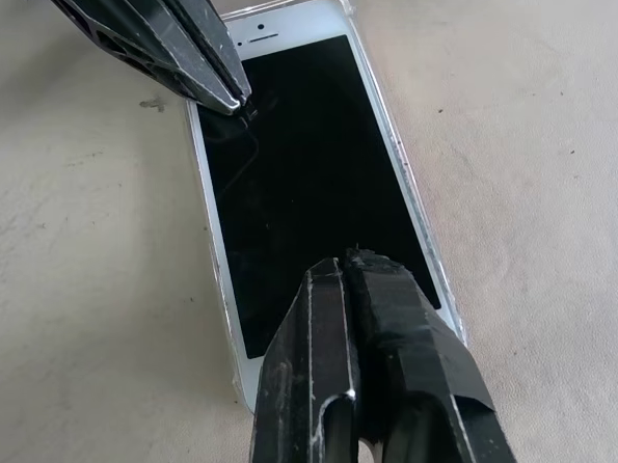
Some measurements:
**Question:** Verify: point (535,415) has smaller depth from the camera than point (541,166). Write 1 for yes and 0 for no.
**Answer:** 1

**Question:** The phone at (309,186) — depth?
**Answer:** That's 113 mm.

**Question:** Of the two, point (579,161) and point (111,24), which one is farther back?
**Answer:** It's point (579,161).

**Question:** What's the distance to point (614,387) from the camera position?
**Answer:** 100 mm.

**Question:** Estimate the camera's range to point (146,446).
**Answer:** Its depth is about 99 mm.

